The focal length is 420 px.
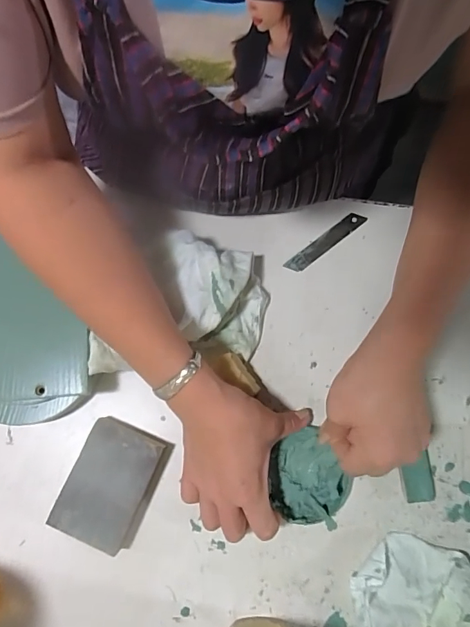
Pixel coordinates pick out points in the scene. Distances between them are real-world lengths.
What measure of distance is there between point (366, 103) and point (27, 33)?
7.58 inches

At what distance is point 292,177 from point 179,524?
33.6 cm

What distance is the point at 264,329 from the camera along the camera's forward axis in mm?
425

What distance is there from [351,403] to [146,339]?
16.2 cm

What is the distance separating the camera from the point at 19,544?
14.98 inches

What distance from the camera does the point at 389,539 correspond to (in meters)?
0.378

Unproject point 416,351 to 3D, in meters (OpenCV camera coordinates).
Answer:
(0.136, 0.028, 0.316)

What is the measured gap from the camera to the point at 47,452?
1.317 feet

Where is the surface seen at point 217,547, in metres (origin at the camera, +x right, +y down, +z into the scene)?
(-0.016, 0.214, 0.383)

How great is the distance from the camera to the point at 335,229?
1.482 feet

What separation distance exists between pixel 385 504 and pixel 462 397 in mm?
125

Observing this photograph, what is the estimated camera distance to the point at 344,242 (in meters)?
0.449

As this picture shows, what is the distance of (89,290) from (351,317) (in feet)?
0.850

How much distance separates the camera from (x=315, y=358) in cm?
42.0

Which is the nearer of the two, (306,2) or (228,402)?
(306,2)

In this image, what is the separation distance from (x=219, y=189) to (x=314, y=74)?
0.537 ft

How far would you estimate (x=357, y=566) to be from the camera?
374 millimetres

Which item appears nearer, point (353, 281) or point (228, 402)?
point (228, 402)

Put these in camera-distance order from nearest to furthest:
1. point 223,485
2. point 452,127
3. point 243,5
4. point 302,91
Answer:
point 243,5
point 302,91
point 452,127
point 223,485

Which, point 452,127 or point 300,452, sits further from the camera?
point 300,452

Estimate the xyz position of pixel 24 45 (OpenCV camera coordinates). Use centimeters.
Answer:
(-11.2, -14.3, 22.0)

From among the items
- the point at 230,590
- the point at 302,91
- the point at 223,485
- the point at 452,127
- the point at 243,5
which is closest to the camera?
the point at 243,5

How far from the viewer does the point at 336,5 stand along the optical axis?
21.0cm
